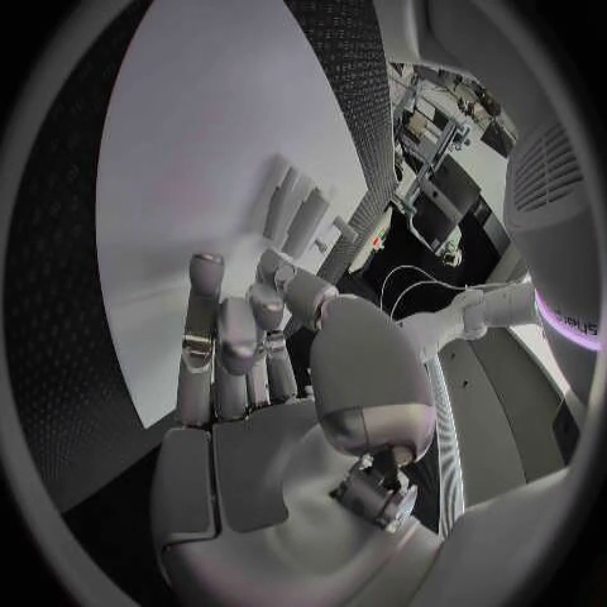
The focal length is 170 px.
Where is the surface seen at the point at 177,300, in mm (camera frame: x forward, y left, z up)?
(120, 102, 1)

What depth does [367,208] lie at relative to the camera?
0.411 metres

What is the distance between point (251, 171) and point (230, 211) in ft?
0.094

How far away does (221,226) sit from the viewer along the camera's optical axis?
11.8 cm

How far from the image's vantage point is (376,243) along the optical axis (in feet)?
4.951

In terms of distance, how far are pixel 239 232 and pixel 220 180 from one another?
0.148ft

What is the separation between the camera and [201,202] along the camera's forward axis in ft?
0.303

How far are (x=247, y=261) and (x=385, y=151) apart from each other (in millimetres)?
330

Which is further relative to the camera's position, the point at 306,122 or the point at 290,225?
the point at 290,225

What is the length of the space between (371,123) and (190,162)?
0.237m

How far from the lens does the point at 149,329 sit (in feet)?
0.360

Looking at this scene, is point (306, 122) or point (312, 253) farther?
point (312, 253)

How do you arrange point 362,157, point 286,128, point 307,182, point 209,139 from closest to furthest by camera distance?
point 209,139 → point 286,128 → point 307,182 → point 362,157

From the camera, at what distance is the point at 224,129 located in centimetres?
7.2

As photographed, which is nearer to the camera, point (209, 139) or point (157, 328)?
point (209, 139)

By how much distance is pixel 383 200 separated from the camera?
505mm

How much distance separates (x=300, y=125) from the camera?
0.108 metres

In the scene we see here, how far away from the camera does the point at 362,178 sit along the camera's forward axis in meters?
0.263

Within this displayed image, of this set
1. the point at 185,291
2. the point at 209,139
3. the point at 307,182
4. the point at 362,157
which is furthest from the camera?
the point at 362,157

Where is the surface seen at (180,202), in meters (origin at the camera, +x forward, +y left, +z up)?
(0.080, 0.071, 0.048)

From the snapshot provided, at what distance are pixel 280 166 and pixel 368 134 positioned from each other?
0.570 feet

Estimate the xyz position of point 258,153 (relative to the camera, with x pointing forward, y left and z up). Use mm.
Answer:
(101, 29, 85)
